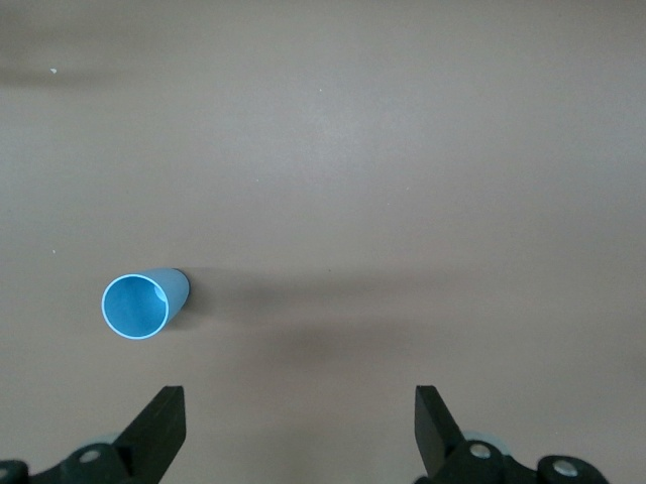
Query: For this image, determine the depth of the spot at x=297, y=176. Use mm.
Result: About 535 millimetres.
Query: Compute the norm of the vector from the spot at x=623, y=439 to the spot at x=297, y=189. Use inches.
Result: roughly 24.2 inches
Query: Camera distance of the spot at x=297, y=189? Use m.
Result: About 0.538 metres from the camera.
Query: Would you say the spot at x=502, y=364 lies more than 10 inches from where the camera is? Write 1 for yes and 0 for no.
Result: 1
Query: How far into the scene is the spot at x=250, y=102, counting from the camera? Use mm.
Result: Approximately 521 millimetres.
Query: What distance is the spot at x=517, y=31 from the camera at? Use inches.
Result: Estimated at 19.9 inches.
